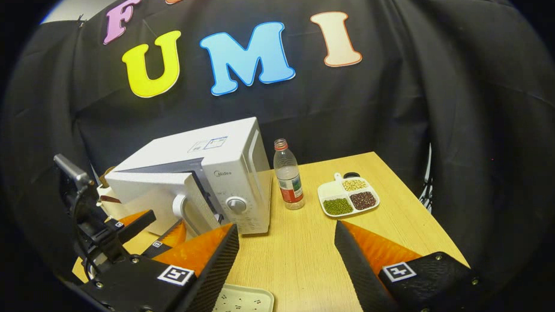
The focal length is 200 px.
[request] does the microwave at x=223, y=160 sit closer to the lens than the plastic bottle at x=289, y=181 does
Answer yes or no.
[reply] yes
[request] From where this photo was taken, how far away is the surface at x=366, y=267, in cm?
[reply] Looks like 7.6 centimeters.
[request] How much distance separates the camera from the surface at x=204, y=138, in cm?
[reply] About 47.8 centimeters.
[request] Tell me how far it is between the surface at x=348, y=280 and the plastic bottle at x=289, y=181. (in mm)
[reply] Somewhere around 291 millimeters.
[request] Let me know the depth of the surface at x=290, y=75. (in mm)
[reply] About 690 millimeters from the camera.
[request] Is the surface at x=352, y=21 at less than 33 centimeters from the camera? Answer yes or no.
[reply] no
